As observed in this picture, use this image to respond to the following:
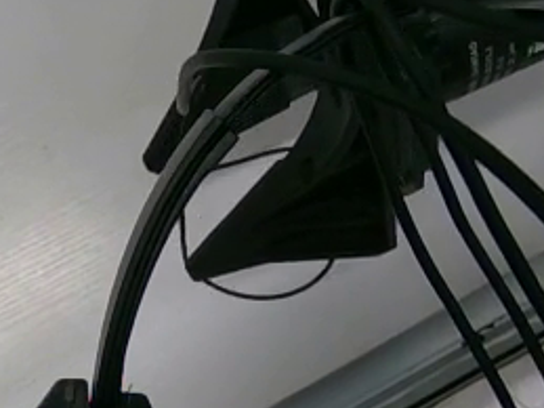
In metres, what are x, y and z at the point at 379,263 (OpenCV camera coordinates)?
(0.058, 0.034, 0.471)

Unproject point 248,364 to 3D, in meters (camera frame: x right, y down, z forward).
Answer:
(-0.013, 0.089, 0.456)

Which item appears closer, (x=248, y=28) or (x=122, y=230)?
(x=248, y=28)

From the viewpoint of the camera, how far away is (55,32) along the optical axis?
1.496 feet

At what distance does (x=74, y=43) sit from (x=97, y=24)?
0.016m

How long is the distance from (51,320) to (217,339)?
0.093m

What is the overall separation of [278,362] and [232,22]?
0.689ft

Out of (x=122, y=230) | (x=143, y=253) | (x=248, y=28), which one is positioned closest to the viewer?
(x=143, y=253)

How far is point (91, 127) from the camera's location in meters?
0.454

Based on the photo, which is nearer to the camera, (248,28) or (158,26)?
(248,28)

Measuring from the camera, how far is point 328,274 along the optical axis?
0.467m

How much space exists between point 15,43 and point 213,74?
0.179 meters

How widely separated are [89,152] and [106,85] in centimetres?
3.8

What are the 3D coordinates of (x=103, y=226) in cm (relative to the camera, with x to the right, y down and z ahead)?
(-9.3, 1.2, 45.0)

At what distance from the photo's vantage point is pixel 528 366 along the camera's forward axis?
471 millimetres

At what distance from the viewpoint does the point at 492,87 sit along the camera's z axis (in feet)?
1.606

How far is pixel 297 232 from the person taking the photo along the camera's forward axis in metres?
0.316

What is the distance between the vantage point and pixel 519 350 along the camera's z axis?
1.569 feet

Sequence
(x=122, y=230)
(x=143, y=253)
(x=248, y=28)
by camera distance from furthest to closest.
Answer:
(x=122, y=230) > (x=248, y=28) > (x=143, y=253)

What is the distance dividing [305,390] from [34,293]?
16.0 centimetres

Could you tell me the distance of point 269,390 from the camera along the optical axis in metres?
0.456

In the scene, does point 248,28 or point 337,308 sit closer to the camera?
point 248,28

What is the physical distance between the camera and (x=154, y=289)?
45.1cm
